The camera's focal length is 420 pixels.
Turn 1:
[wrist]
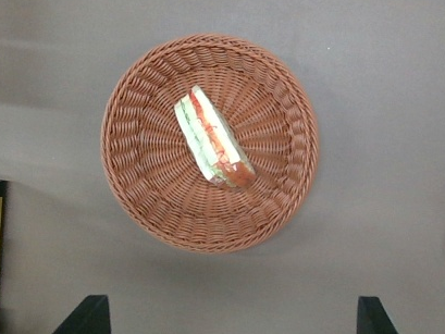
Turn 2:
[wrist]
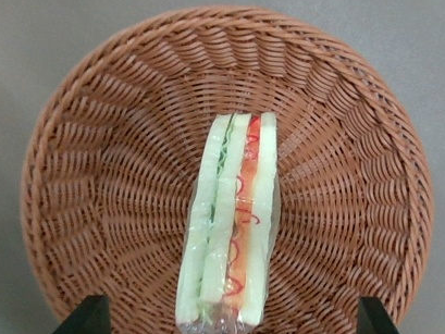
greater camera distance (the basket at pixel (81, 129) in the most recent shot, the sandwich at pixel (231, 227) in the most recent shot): the basket
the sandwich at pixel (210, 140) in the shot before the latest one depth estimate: 51.6 cm
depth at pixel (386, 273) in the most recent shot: 29.7 cm
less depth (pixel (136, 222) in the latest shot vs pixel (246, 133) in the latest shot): pixel (246, 133) in the latest shot
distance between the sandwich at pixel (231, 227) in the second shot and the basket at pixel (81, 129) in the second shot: 14.6 cm
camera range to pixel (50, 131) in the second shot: 30.7 cm
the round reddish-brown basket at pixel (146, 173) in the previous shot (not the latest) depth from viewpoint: 62.7 cm
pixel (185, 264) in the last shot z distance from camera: 24.2 cm
